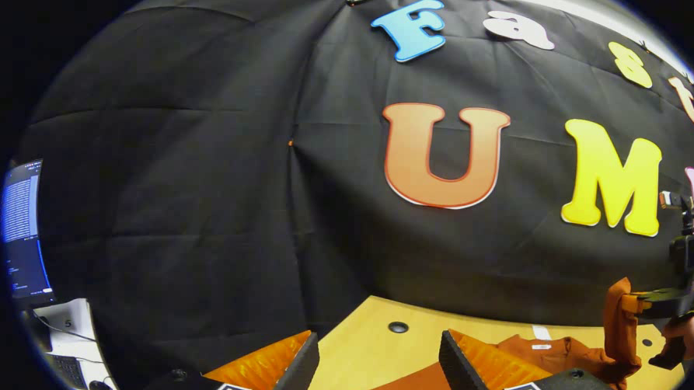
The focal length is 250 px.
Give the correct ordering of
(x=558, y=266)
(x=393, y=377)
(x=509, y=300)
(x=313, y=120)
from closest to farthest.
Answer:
(x=393, y=377) < (x=558, y=266) < (x=509, y=300) < (x=313, y=120)

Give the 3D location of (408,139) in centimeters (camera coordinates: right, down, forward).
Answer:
(15.6, -17.1, 63.1)

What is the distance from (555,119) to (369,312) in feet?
2.636

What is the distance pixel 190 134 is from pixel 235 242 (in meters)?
0.365

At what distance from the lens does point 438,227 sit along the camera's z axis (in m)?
0.583

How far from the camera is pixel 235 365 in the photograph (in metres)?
0.084

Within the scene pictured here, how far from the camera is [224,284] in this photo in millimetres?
602

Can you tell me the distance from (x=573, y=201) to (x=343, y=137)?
2.104 feet

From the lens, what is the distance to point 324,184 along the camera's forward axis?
71.4 cm

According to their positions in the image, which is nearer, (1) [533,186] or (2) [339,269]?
(1) [533,186]

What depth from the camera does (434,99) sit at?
0.613 m

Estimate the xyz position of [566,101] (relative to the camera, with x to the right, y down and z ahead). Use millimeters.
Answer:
(554, -328, 425)

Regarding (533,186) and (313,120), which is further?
(313,120)

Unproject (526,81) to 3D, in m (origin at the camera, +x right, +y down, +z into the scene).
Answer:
(0.463, -0.391, 0.487)

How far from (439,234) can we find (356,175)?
283mm

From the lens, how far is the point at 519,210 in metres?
0.489

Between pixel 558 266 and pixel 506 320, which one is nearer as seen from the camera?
pixel 558 266

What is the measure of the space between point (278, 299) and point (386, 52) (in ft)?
3.122

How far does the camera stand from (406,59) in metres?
0.652

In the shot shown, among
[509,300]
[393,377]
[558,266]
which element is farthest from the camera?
[509,300]

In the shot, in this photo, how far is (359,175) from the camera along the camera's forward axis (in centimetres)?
67.2

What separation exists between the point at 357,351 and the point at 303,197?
50.2 centimetres

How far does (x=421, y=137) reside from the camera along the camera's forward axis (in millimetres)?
617
